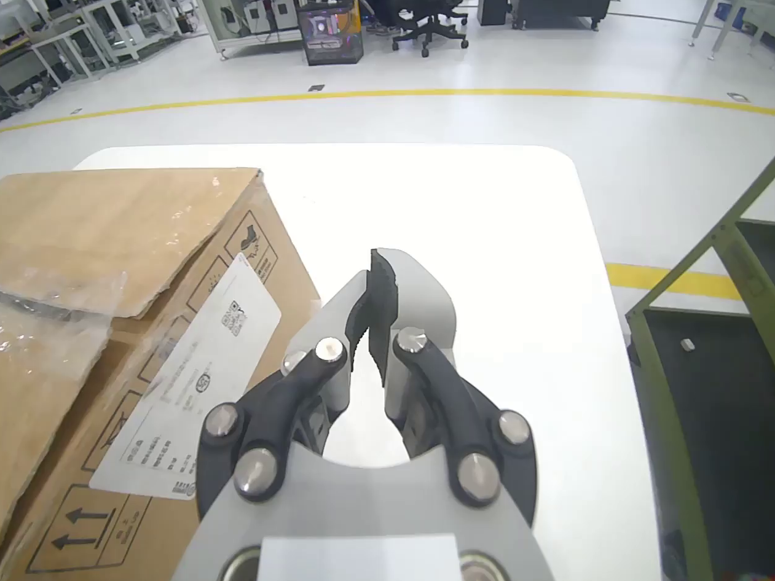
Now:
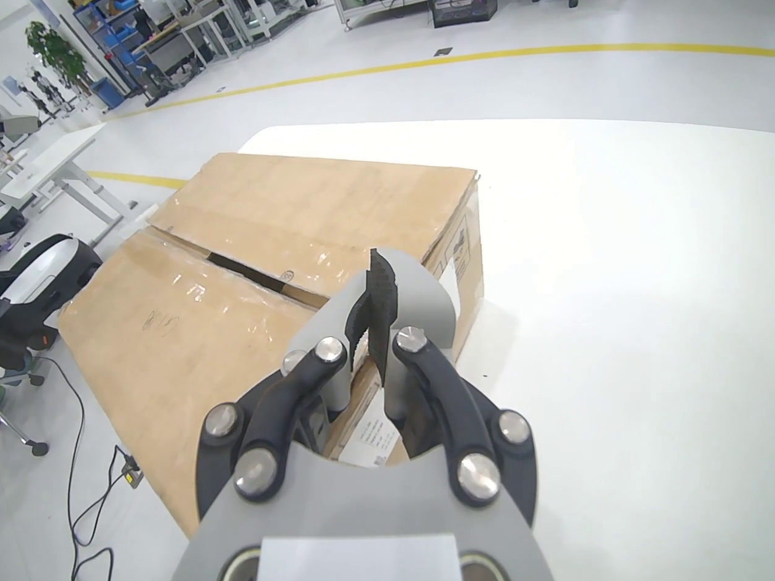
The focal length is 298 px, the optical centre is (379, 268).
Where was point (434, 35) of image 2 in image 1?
[308, 72]
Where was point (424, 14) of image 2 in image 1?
[299, 52]
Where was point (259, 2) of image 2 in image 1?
[125, 24]
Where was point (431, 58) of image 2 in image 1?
[305, 92]
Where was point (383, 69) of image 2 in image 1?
[259, 99]
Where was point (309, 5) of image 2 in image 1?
[183, 31]
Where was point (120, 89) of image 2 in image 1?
out of view
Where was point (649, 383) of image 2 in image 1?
hidden
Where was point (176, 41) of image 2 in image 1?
[24, 58]
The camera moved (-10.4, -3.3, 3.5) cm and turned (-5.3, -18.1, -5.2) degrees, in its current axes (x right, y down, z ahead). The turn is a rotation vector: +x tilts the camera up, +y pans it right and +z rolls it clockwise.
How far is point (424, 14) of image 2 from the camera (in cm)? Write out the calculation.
Match in image 1: (299, 52)
Lens distortion: too large to triangulate
Estimated depth ≈ 263.2 cm
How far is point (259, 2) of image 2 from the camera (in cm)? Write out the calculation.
Match in image 1: (125, 24)
Lens distortion: too large to triangulate
Estimated depth ≈ 375.4 cm
